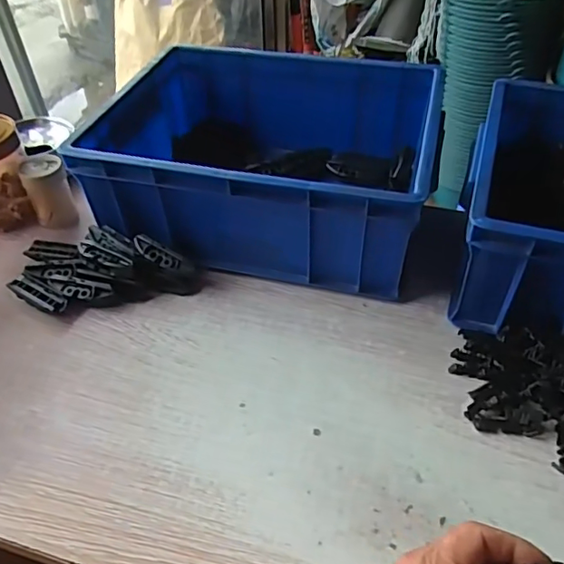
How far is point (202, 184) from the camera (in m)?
0.52
